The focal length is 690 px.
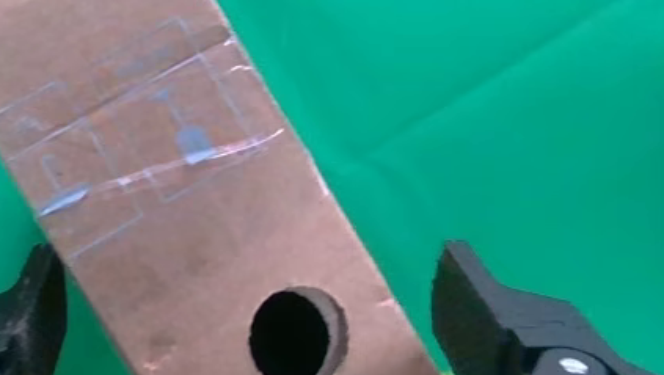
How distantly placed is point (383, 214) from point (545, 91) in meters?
0.121

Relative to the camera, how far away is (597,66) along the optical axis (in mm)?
439

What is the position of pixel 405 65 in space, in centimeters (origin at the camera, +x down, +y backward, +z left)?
(-6.8, -40.1, -3.9)

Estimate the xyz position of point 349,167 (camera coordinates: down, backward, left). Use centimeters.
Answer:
(-1.1, -38.8, -0.8)

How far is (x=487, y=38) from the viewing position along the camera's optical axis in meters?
0.418

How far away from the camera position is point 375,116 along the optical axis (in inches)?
15.50

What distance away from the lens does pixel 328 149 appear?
0.384m

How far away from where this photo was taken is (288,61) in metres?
0.378

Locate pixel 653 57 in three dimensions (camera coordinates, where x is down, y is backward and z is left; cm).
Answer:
(-7.6, -45.1, -18.7)

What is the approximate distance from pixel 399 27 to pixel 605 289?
0.648 feet

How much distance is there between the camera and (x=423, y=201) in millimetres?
401

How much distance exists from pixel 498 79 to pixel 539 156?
0.051 metres

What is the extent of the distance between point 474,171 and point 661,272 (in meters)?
0.135

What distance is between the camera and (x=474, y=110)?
0.413 m

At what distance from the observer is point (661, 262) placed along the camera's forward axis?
0.448 meters

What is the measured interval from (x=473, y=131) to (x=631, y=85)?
0.105 m

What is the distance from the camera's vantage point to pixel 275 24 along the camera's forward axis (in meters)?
0.377
